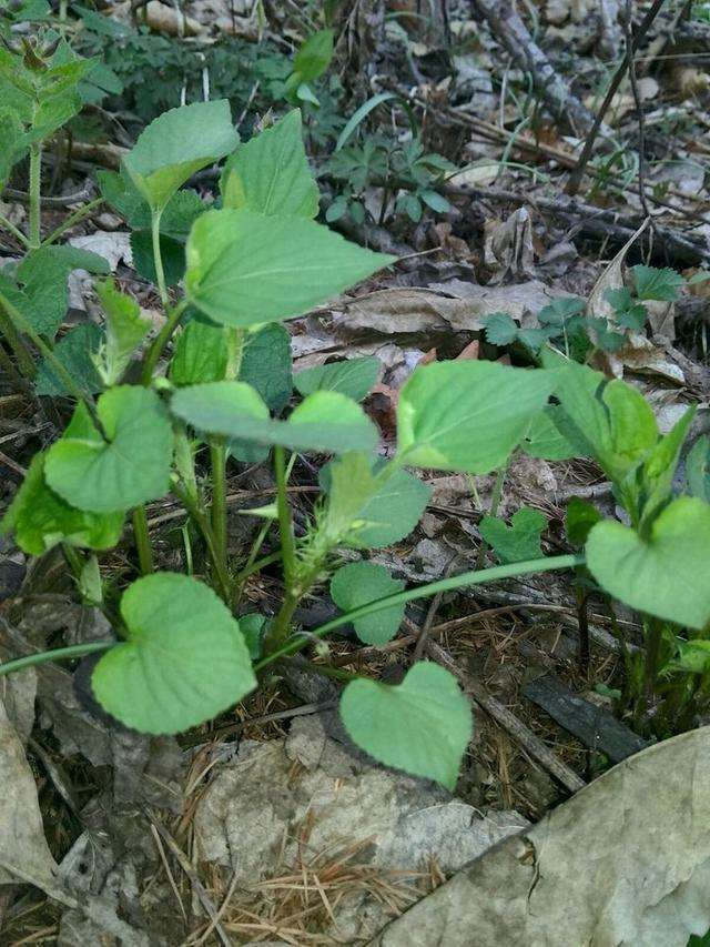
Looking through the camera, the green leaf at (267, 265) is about 0.355 m away.
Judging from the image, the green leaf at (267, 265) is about 0.055 m long.
